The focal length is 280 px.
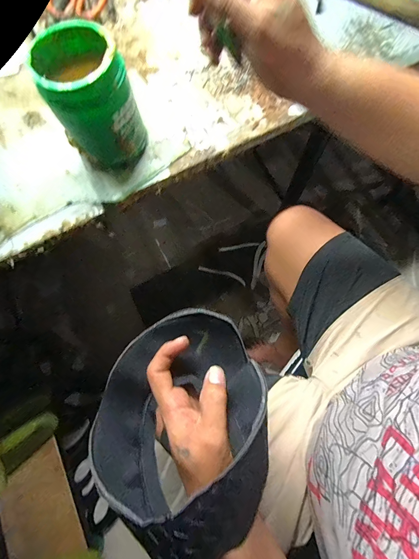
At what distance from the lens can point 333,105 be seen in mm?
272

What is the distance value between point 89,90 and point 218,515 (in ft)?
1.25

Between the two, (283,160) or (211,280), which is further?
(283,160)

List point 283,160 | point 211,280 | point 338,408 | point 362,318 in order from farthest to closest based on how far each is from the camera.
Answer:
point 283,160 → point 211,280 → point 362,318 → point 338,408

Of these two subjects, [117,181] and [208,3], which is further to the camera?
[117,181]

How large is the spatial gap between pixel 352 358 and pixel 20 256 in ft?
1.61

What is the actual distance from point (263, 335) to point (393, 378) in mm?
647

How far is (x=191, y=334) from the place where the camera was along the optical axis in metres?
0.29

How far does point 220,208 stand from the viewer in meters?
1.07

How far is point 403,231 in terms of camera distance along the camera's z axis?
1.03m

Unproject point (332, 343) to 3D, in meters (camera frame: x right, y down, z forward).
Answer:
(0.198, 0.103, 0.446)

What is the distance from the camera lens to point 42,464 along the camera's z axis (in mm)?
705

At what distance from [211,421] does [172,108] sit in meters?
0.42

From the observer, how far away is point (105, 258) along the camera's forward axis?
1.00 meters

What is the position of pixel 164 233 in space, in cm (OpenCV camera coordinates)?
(-17.3, -17.7, 105.9)

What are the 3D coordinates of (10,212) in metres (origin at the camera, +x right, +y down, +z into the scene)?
(-0.278, -0.093, 0.387)

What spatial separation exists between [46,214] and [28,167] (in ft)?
0.27

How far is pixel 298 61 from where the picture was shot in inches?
9.57

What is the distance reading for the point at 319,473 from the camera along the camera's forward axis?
31.2 cm

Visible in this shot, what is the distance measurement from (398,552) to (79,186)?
0.49 metres

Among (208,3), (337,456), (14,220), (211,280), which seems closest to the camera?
(208,3)

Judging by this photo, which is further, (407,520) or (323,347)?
(323,347)

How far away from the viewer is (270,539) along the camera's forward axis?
273mm
